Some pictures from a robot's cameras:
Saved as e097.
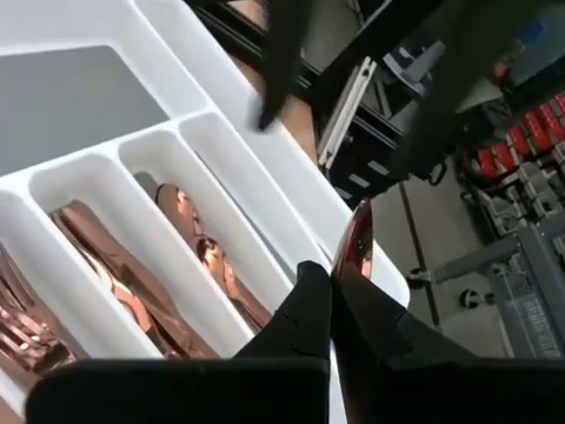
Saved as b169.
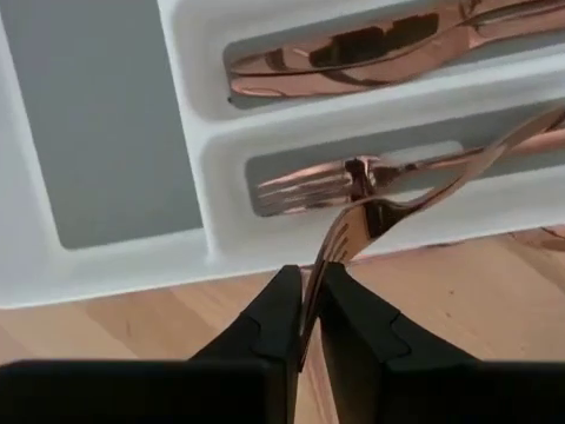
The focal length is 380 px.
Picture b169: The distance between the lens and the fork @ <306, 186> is 7.6 inches.
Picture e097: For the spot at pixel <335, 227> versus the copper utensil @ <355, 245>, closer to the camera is the copper utensil @ <355, 245>.
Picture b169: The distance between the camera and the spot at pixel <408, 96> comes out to 7.1 inches.
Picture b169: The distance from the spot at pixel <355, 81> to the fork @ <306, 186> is 2.2 inches.
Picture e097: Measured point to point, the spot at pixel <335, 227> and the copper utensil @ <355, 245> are 11.3 inches apart.
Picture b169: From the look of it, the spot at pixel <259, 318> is 2.8 inches from the camera.
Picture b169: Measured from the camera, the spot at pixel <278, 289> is 3.3 inches away.
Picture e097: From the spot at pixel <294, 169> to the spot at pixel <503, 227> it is 120.8 inches.
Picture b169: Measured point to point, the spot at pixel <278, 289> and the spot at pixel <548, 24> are 7.0 inches apart.
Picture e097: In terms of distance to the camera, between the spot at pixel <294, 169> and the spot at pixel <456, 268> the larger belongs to the spot at pixel <456, 268>.
